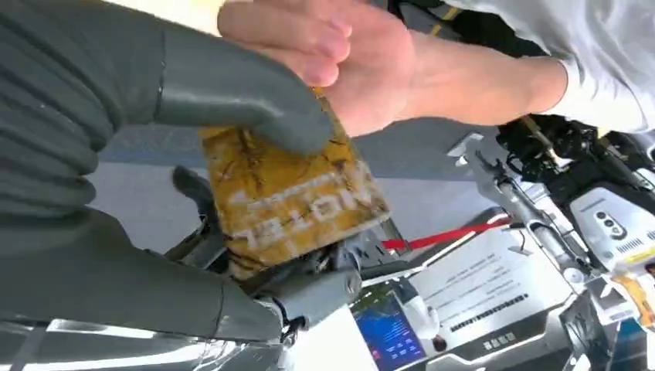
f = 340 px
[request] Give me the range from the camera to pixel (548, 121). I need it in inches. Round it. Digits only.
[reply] 66
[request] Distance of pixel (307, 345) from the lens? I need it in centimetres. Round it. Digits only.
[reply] 306
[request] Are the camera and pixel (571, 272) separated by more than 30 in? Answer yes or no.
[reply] Yes.
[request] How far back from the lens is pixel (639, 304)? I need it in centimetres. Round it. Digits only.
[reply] 135
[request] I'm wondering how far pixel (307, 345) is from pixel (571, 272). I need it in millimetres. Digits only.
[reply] 2264
